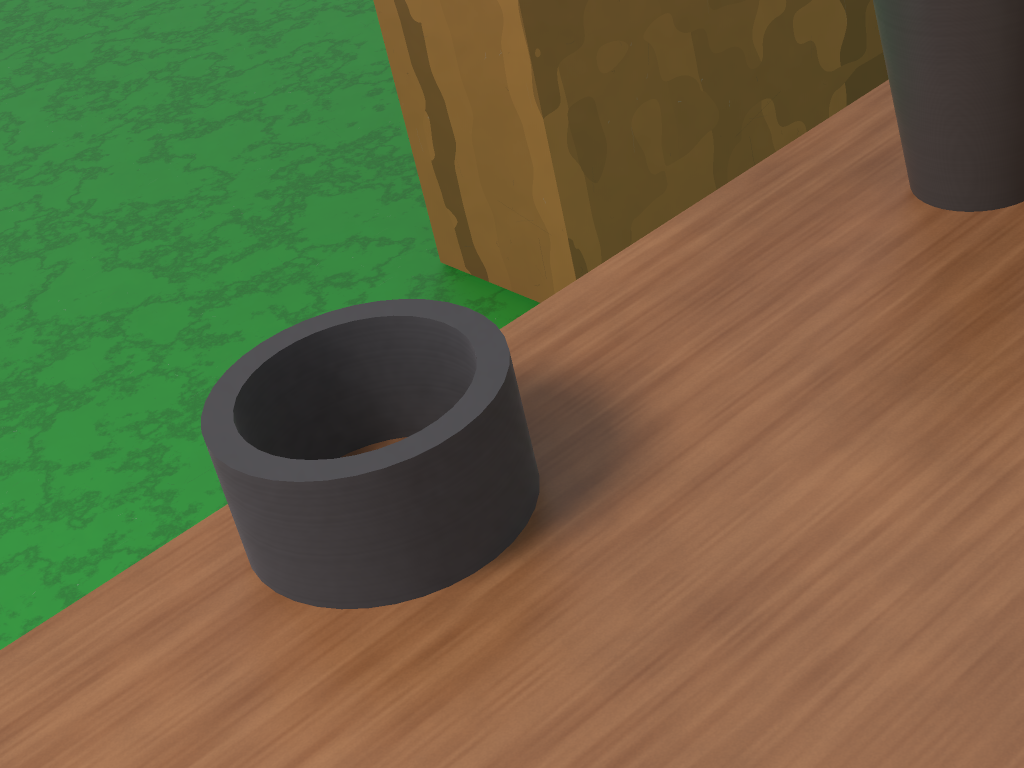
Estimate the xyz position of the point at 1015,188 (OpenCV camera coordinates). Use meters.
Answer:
(0.182, -0.071, 0.612)

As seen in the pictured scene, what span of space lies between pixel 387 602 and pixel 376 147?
2076 mm

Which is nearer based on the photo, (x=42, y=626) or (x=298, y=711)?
(x=298, y=711)

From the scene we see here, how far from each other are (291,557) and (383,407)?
8.3 centimetres

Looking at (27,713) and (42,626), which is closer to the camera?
(27,713)

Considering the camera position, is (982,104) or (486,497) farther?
(982,104)

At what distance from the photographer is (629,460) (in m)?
0.535

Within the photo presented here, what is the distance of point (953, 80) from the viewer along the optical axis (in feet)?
1.921

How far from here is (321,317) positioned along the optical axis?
551 mm

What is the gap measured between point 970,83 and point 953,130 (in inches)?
0.80

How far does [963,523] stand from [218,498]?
1.440 m

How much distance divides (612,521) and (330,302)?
1.675 metres

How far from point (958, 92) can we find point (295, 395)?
25.2cm

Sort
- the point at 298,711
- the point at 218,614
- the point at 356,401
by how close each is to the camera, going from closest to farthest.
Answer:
the point at 298,711
the point at 218,614
the point at 356,401

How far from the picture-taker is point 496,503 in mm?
501

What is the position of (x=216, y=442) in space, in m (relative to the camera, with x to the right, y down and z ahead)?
(-0.088, 0.017, 0.501)

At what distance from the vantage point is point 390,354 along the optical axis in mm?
552

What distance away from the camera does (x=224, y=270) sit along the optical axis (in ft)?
7.519

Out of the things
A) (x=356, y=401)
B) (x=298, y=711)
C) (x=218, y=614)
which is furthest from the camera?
(x=356, y=401)

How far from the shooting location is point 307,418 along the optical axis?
555 millimetres

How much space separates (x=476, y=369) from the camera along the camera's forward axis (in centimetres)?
50.6

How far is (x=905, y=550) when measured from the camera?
1.555 feet

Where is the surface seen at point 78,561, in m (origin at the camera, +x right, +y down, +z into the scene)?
(-0.461, 0.189, 1.799)
